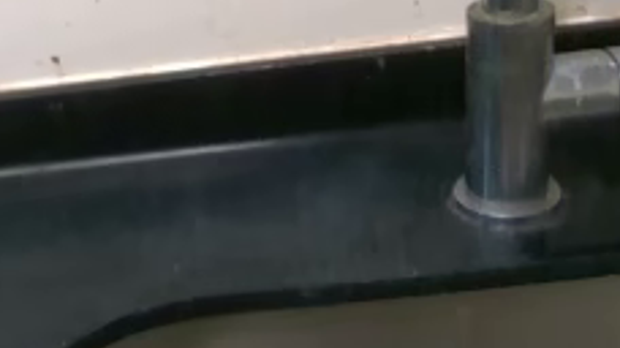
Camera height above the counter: 242mm.
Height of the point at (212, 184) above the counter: 0mm.
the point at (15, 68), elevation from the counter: 61mm.
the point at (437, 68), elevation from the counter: 36mm.
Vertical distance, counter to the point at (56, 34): 78mm.
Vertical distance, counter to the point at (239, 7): 80mm.
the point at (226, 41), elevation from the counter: 61mm.
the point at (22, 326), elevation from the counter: 0mm.
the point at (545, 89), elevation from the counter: 62mm.
